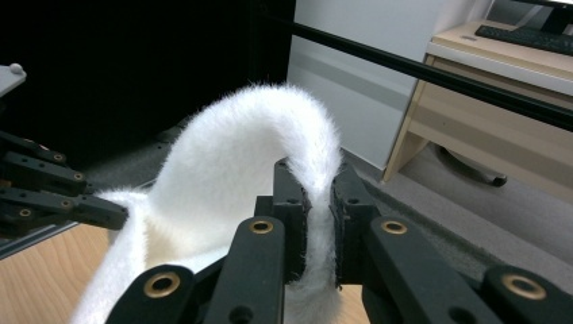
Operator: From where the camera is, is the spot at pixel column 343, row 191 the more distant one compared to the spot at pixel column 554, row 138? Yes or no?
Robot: No
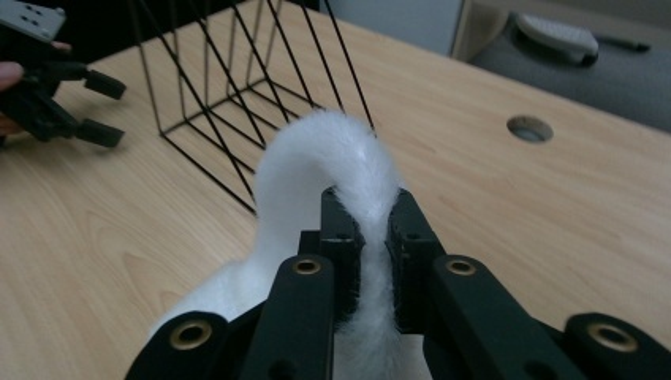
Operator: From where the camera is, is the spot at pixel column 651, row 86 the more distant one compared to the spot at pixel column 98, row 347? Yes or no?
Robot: Yes
